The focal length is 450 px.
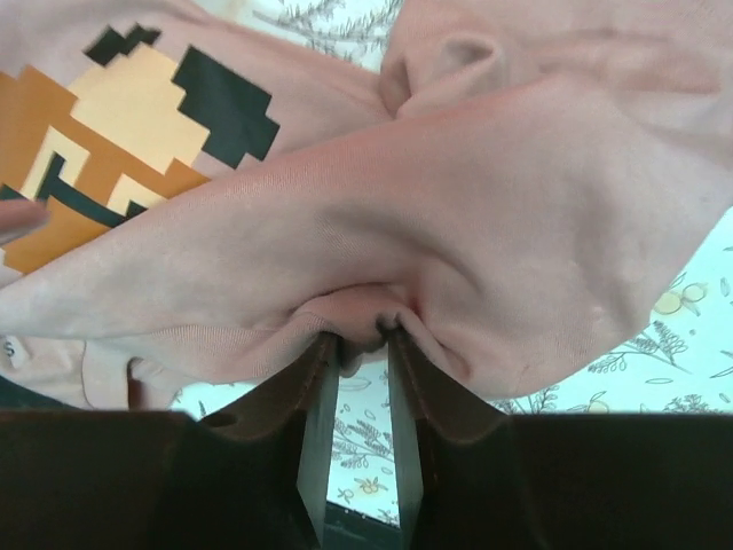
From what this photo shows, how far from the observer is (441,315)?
14.8 cm

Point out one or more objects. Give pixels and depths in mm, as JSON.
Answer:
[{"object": "t-shirt", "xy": [458, 229], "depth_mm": 130}]

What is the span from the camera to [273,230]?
136mm

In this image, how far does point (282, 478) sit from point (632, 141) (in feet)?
0.419

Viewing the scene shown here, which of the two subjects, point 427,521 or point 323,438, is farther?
point 323,438

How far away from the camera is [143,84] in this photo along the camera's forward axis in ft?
0.501

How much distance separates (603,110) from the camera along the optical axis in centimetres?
12.4

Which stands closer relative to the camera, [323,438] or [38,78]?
[323,438]

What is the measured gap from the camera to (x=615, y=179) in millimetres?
126

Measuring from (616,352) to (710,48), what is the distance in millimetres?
124

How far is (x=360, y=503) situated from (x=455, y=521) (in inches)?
8.98

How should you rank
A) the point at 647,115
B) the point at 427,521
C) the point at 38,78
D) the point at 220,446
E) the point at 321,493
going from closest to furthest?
the point at 220,446, the point at 427,521, the point at 321,493, the point at 647,115, the point at 38,78

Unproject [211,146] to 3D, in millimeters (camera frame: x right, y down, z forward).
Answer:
(-52, -45, 151)

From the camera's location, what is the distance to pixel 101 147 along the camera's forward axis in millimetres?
156

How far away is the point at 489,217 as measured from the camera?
0.130 meters

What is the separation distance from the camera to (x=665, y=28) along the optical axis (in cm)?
15.9

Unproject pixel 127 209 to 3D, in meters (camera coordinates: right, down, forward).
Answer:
(-0.084, -0.025, 0.158)

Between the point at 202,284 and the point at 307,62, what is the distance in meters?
0.083
